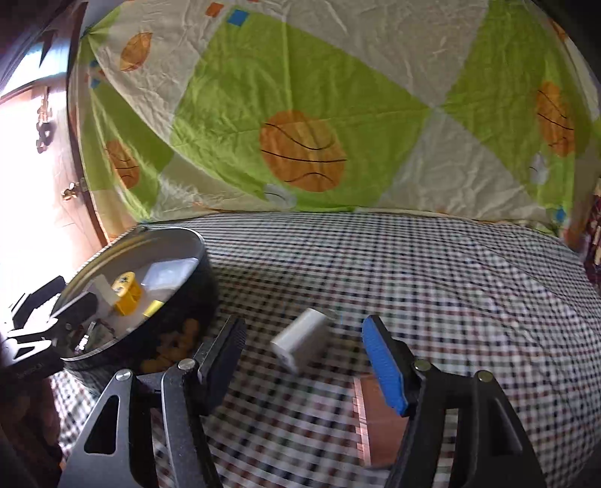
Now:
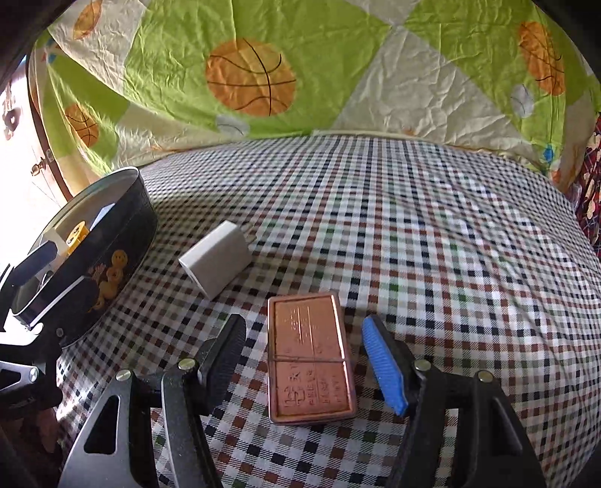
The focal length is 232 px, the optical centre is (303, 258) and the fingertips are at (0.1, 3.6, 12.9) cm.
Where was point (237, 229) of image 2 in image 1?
[322, 317]
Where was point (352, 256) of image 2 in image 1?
[409, 338]
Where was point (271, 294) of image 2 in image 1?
[351, 371]
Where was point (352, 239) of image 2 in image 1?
[408, 322]
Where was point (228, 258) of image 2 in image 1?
[313, 341]
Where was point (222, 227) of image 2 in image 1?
[309, 315]
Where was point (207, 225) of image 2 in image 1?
[276, 303]
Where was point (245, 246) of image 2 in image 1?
[325, 330]
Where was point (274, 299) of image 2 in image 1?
[359, 377]
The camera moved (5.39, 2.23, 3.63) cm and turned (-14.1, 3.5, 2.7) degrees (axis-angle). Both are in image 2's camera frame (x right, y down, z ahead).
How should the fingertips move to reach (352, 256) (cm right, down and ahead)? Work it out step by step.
Same point in image 1: (409, 338)
Lens distortion: too large to triangulate
Estimated depth ≈ 17.6 cm
Right of the camera = (x - centre x) * depth / focal length = (352 - 303) * 17.6 / 232 = 3.7 cm
Down from the camera = (y - centre y) * depth / focal length = (256 - 258) * 17.6 / 232 = -0.2 cm
Offset = (right, down, depth) - fingertips = (3.7, -0.2, 17.6) - (0.1, 3.6, 12.9) = (3.6, -3.8, 4.7) cm
Between the fingers? no
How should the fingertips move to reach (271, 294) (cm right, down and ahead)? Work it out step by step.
Same point in image 1: (351, 371)
Lens distortion: too large to triangulate
Estimated depth ≈ 16.0 cm
Right of the camera = (x - centre x) * depth / focal length = (271 - 303) * 16.0 / 232 = -2.2 cm
Down from the camera = (y - centre y) * depth / focal length = (294 - 258) * 16.0 / 232 = 2.5 cm
Offset = (right, down, depth) - fingertips = (-2.2, 2.5, 16.0) - (0.1, 3.6, 12.9) = (-2.3, -1.1, 3.1) cm
Between the fingers? no
